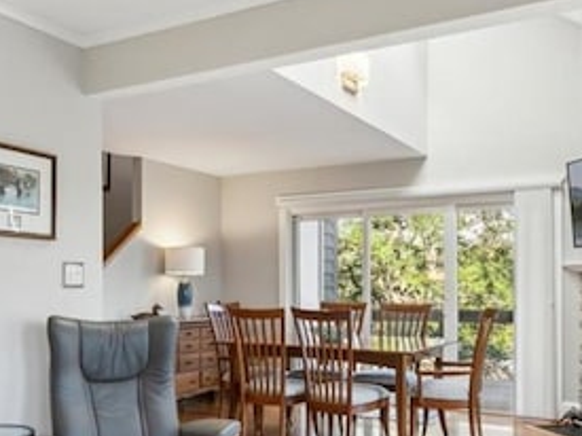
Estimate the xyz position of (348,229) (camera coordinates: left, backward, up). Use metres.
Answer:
(-0.61, -6.95, -0.14)

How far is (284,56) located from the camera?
2920 millimetres

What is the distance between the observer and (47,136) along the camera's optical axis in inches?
129

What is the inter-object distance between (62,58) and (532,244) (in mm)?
4131

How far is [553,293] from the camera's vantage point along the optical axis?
18.5ft

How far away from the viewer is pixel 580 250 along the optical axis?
18.2 feet

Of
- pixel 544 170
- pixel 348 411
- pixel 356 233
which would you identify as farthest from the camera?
pixel 356 233

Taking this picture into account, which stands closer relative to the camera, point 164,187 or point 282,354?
point 282,354

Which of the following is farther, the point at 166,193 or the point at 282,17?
the point at 166,193

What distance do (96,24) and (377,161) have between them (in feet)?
12.3

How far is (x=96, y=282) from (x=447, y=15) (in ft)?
7.04

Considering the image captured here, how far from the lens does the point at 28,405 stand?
3.03m

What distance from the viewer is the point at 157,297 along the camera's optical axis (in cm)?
629

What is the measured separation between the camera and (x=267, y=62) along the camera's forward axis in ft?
9.75

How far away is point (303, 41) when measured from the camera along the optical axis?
2.87 m

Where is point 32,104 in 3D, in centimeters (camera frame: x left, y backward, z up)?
(120, -322, 51)

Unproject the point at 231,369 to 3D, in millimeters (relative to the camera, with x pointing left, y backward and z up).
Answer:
(440, -4874, -1149)

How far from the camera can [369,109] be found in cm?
519

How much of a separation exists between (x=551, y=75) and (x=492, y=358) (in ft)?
8.47

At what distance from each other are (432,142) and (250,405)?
3.07 meters

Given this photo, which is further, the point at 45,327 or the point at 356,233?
the point at 356,233

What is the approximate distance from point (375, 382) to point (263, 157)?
2.44 m

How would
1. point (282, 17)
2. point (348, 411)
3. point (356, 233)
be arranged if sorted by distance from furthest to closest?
point (356, 233), point (348, 411), point (282, 17)
